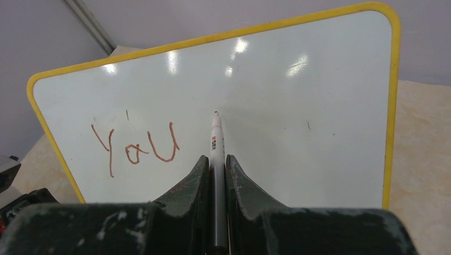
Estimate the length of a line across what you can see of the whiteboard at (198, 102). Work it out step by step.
Physical span ≈ 35.3 cm
Edges: (30, 101), (394, 105)
Span in pixels = √((394 − 30)² + (105 − 101)²) = 364 px
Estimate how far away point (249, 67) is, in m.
0.20
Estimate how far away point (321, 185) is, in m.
0.23
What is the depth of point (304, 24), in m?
0.18
